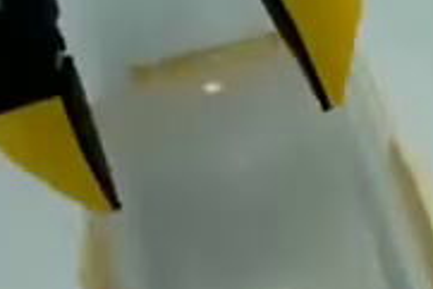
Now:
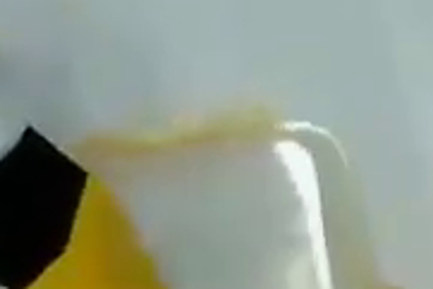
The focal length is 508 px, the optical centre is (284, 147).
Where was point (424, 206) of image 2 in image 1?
[391, 126]
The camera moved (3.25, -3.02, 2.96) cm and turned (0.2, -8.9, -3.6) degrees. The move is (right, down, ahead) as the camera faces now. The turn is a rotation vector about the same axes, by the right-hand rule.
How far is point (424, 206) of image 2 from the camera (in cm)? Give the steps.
Match in image 1: (391, 126)
Lens distortion: small
Without the rotation = (391, 126) rotated by (-0.2, 8.9, 3.6) degrees = (478, 136)
Disparity in y = 136 - 206 = -70 px
Pixels from centre = 136 - 147 = -11 px
Depth = (focal length * move down - pixels from centre * move ahead) / disparity = (508 * (-3.02) - (-11) * 2.96) / (-70) = (-1534.16 - (-32.56)) / (-70) = -1501.6 / (-70) = 21.5 cm
